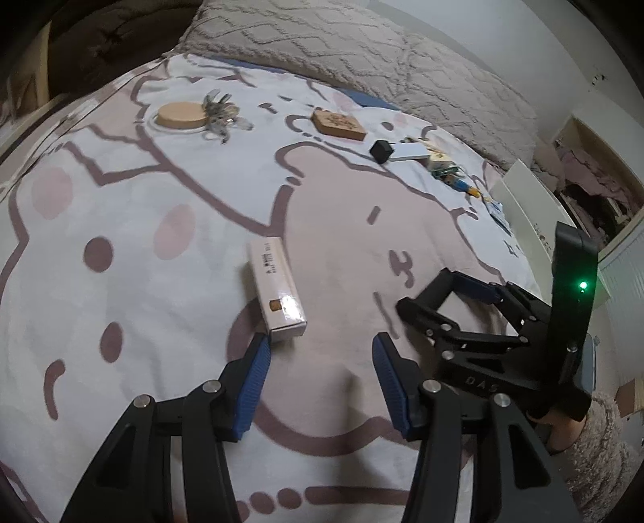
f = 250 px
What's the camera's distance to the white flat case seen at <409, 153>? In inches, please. Around 13.0 inches.
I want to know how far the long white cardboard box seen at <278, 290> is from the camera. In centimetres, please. It's roughly 12.4 centimetres from the lens.
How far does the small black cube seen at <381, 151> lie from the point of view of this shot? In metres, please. It's 0.299 metres away.
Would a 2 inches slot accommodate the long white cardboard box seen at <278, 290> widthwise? yes
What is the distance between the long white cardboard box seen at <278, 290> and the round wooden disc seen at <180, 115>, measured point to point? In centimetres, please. ~24.2 centimetres
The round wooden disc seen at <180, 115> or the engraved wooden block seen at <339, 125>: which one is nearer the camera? The round wooden disc sits closer.
